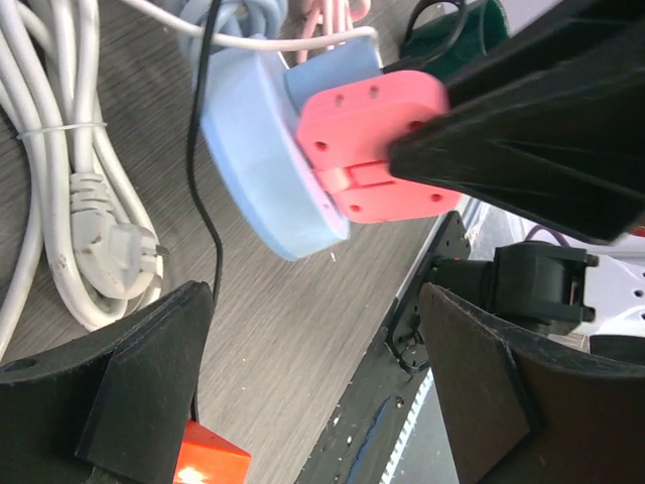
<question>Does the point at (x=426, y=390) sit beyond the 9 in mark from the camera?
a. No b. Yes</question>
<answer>b.</answer>
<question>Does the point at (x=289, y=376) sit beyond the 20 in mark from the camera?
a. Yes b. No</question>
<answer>b.</answer>
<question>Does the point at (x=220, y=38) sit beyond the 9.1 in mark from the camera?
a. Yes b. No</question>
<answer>b.</answer>
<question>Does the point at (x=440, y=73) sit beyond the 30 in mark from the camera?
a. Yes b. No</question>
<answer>b.</answer>
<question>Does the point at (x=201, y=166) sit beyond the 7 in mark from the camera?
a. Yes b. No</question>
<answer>a.</answer>
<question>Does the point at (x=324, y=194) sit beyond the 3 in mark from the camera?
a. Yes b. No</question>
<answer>a.</answer>
